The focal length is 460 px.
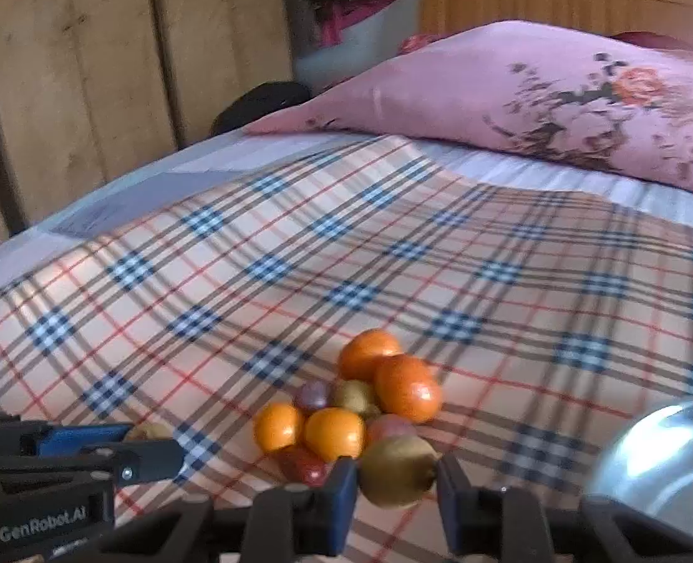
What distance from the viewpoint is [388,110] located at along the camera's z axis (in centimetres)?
86.6

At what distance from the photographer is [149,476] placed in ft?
0.559

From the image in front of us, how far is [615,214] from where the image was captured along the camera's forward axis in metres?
0.485

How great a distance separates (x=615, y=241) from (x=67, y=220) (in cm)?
94.5

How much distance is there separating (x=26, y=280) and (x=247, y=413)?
0.292 metres

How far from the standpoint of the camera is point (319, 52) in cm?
237.5

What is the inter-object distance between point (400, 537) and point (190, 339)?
248 mm

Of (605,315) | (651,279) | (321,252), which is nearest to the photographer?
(605,315)

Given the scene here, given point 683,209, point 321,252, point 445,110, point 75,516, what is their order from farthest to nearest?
1. point 445,110
2. point 683,209
3. point 321,252
4. point 75,516

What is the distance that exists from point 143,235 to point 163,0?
1.768 metres

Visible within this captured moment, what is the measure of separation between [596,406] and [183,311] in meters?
0.349

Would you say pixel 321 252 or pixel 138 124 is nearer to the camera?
pixel 321 252

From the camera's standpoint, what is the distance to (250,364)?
0.346m

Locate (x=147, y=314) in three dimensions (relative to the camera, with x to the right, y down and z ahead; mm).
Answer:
(-183, 24, 401)

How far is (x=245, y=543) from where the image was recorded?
6.7 centimetres

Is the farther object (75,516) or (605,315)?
(605,315)

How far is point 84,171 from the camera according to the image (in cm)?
159.1

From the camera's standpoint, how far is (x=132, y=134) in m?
1.732

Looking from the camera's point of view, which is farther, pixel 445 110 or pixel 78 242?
pixel 445 110

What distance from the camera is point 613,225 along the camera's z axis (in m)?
0.461

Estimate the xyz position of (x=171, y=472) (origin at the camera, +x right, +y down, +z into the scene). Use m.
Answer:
(-0.080, 0.081, 0.185)

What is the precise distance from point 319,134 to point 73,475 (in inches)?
37.97

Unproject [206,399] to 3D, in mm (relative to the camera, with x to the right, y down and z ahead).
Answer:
(-102, 82, 319)
